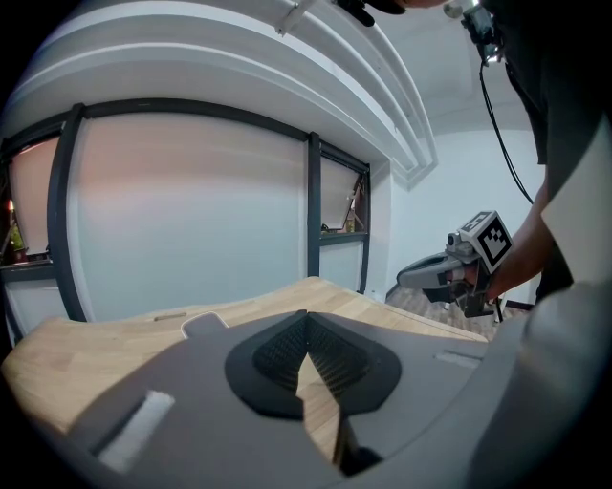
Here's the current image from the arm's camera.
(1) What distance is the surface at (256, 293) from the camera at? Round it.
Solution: 0.99m
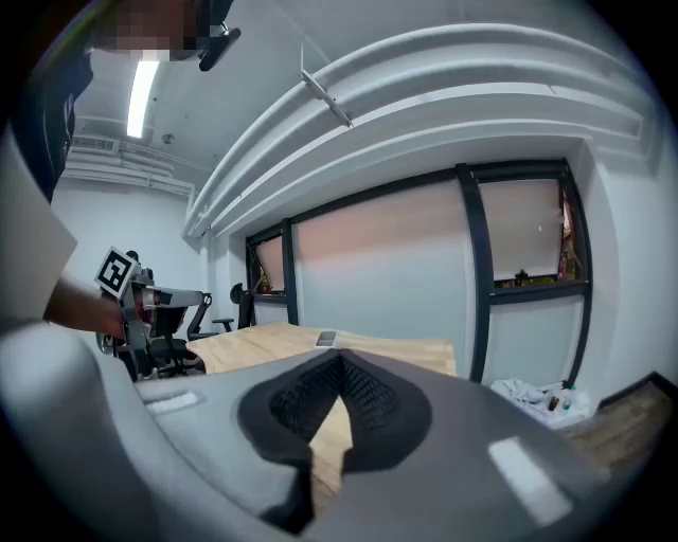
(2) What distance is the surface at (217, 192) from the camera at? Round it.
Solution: 1.42m
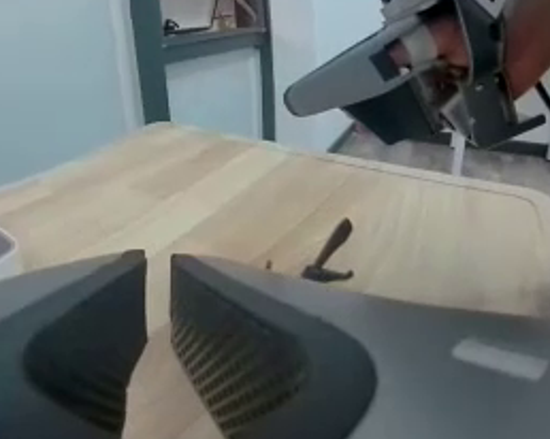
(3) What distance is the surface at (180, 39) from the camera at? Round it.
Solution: 1.10m
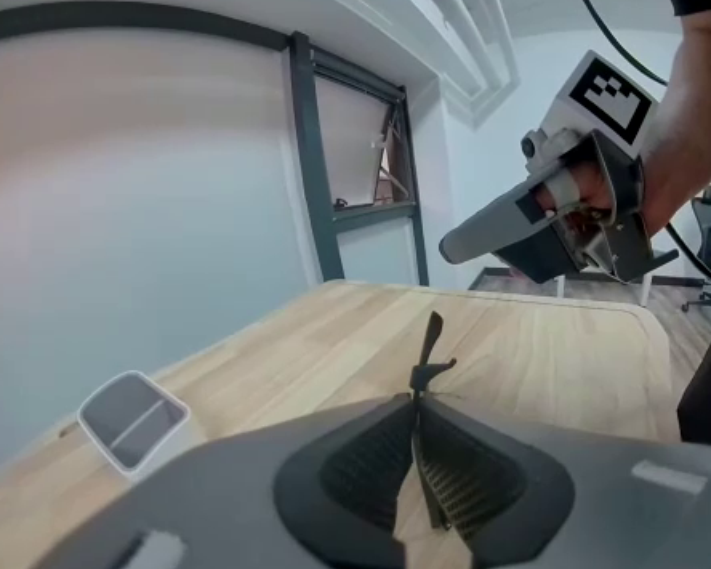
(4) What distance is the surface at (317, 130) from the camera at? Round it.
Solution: 0.99m
